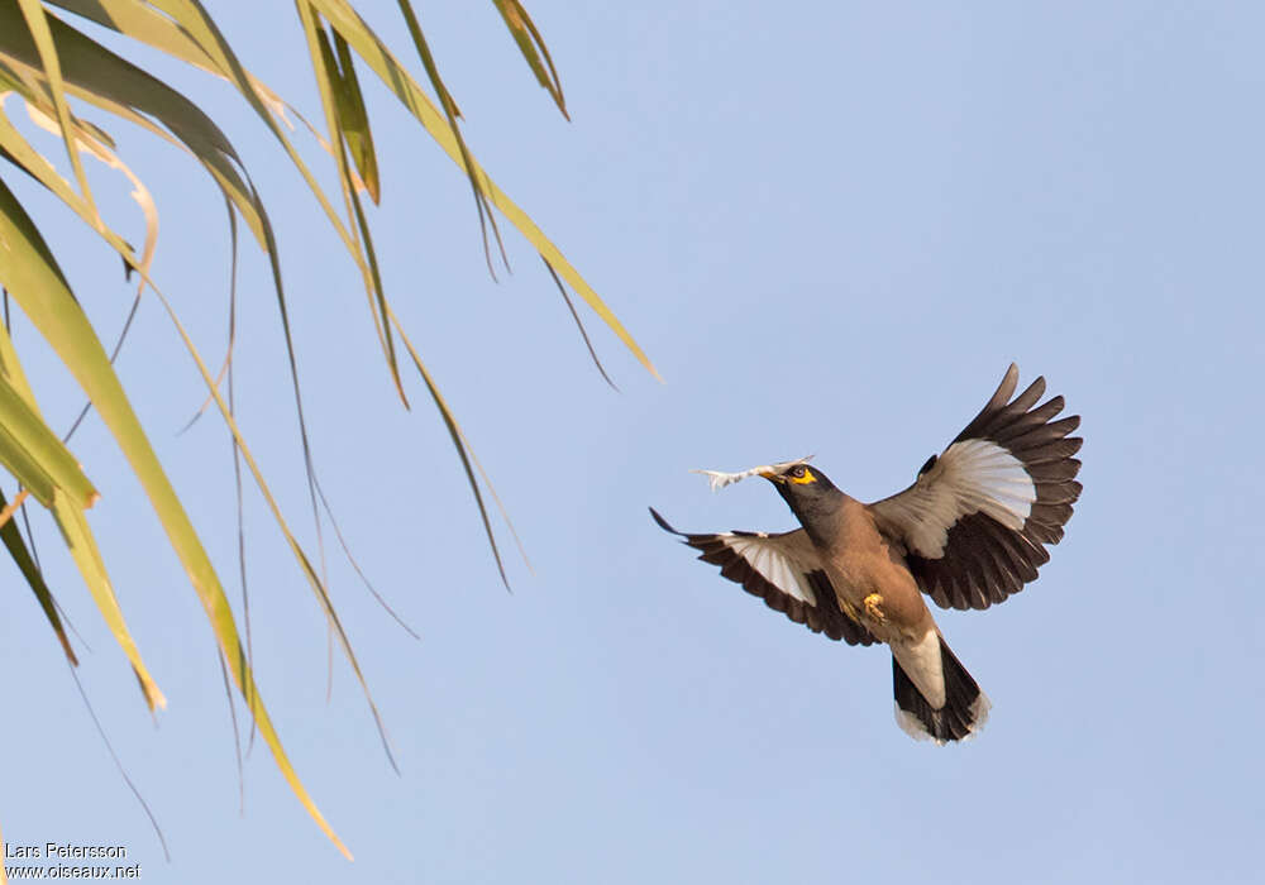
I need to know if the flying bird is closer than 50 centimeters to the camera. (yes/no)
no
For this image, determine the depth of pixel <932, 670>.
119.6 centimeters
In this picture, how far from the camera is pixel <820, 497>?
113.4 centimeters
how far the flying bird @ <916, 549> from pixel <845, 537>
4.7 centimeters
